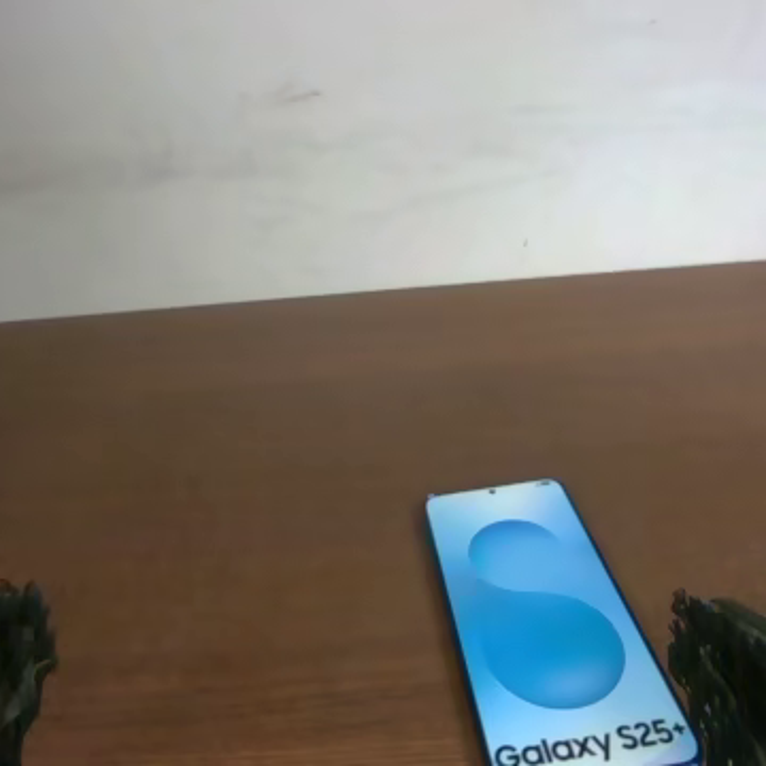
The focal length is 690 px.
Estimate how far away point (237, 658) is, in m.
0.298
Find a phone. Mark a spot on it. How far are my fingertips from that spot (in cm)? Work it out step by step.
Where the fingertips would meet: pixel (368, 628), depth ≈ 9.5 cm
Phone: pixel (575, 701), depth ≈ 25.8 cm
Ahead = object depth − fingertip depth = 25.8 − 9.5 = 16.3 cm
Right of the fingertips ≈ 7.6 cm
Down from the fingertips ≈ 8.5 cm
Distance = √(ahead² + right² + down²) = √(16.3² + 7.6² + 8.5²) = 19.9 cm
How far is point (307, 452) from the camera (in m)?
0.424
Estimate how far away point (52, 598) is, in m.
0.336
